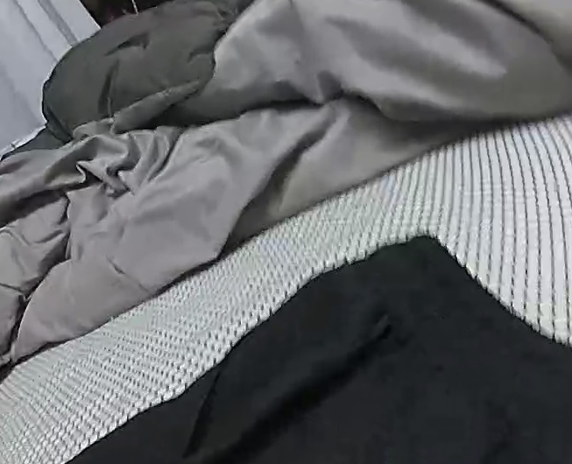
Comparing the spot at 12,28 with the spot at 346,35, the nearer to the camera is the spot at 346,35.
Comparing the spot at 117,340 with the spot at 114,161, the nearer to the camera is the spot at 117,340.
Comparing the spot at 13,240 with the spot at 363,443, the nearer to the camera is the spot at 363,443.
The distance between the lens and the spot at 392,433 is 23.7cm.
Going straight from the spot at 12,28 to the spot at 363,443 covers 180.2cm.
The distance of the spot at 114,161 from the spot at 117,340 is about 24.0cm.
